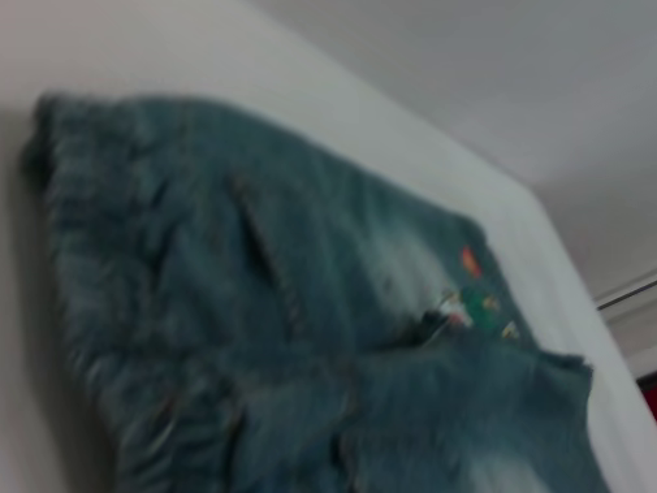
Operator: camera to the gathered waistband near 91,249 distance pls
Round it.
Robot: Approx. 30 cm.
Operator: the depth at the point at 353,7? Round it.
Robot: Approx. 61 cm.
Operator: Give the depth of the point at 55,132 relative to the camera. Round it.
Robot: Approx. 31 cm.
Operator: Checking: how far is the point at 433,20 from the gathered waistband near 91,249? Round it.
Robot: Approx. 44 cm.
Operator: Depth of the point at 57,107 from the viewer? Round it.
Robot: Approx. 32 cm.
